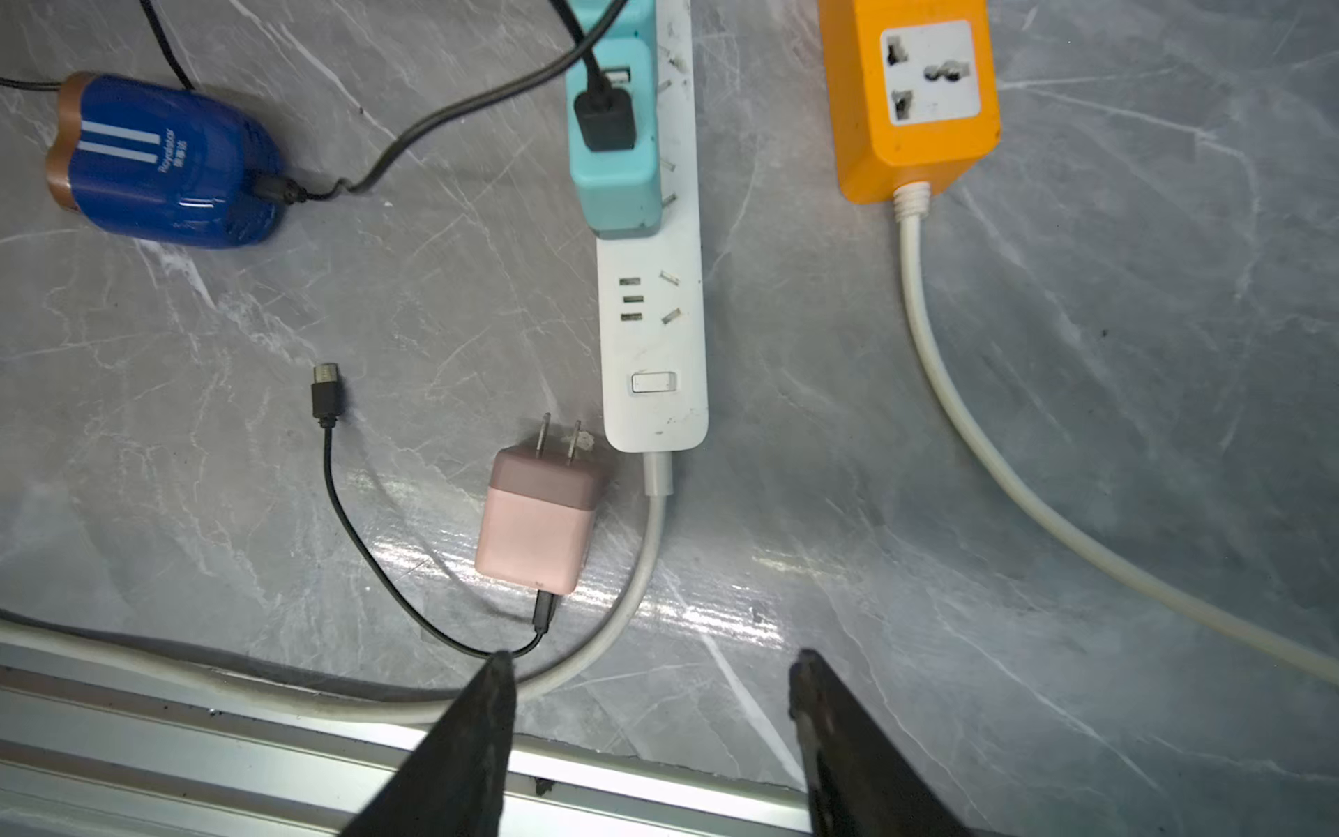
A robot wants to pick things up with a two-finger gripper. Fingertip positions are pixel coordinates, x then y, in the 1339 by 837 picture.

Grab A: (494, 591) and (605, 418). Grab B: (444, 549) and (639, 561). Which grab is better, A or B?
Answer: B

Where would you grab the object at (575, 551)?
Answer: [[473, 495], [622, 531]]

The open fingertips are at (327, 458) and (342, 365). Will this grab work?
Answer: No

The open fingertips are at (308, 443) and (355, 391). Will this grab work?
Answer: No

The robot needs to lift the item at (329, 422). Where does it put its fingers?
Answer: [[298, 418], [365, 416]]

